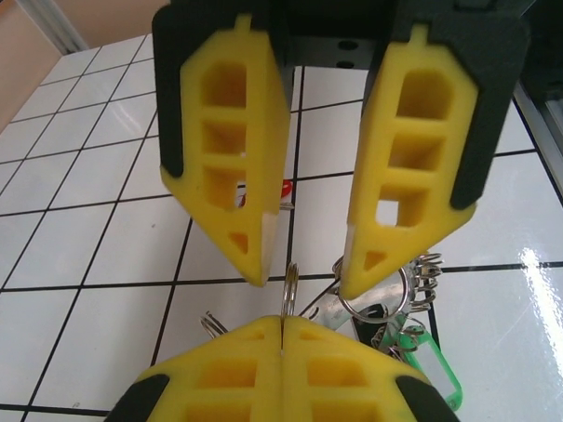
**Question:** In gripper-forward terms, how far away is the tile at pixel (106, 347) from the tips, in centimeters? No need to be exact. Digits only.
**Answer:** 14

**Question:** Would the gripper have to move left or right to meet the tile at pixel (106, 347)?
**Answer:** left

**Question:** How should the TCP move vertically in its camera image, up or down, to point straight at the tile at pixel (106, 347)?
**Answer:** down

